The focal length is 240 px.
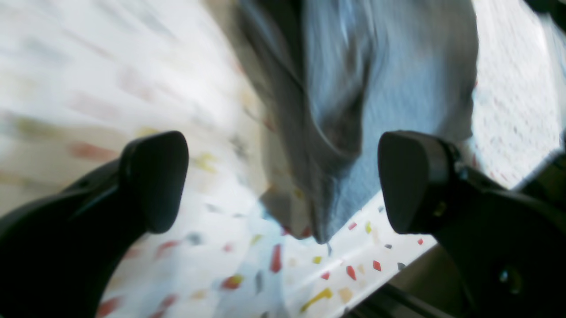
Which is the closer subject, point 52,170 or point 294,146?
point 52,170

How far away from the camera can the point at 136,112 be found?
14.3 centimetres

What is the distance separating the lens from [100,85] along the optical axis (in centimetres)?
13.5

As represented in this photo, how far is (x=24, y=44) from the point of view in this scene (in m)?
0.121

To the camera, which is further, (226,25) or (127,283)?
(226,25)

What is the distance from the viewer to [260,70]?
17.7 cm

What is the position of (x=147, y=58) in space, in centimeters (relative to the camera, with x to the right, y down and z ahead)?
(-8.7, -6.4, 14.7)

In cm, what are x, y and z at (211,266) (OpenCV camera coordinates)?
(-5.0, 6.9, 15.8)

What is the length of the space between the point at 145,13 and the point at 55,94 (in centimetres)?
7.0

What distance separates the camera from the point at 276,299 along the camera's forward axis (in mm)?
177

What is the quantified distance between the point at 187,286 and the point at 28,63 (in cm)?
15.1

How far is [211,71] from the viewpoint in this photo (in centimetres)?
16.4

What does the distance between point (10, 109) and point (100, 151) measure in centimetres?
4.3

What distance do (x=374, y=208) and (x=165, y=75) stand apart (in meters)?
0.203

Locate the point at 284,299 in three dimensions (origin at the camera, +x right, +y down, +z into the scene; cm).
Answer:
(-0.2, 10.4, 18.0)

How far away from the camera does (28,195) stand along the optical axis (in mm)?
118

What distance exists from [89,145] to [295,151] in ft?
0.410

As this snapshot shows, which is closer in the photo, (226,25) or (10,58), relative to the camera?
(10,58)

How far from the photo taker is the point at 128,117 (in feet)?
0.463

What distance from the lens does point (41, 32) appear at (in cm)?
12.5

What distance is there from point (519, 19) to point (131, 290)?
1.676 feet
